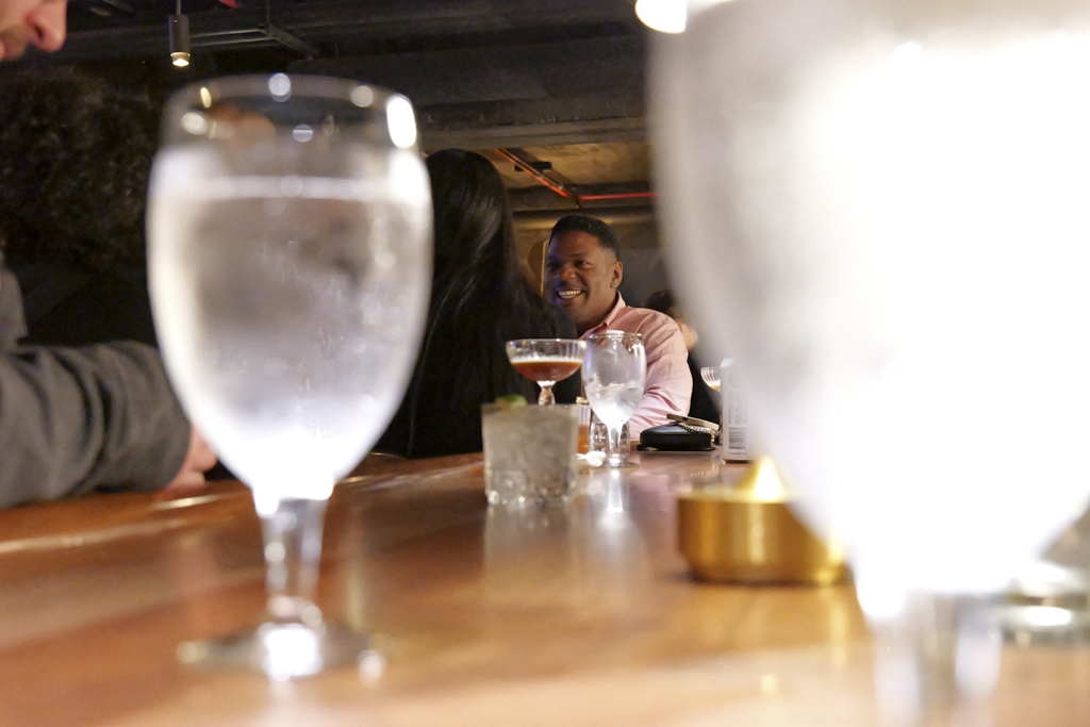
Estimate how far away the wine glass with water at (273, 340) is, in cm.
26.8
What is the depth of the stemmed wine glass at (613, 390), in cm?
152.8
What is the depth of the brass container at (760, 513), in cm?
37.5
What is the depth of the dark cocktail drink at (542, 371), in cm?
142.4
